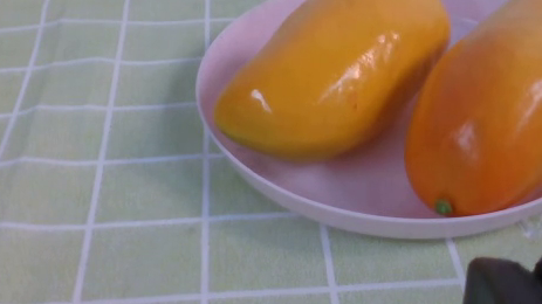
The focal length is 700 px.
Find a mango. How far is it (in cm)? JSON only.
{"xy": [349, 59], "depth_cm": 27.7}
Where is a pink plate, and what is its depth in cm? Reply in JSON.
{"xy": [359, 192], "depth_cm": 29.0}
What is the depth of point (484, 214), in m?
0.251
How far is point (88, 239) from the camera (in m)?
0.281
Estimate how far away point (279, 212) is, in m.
0.286
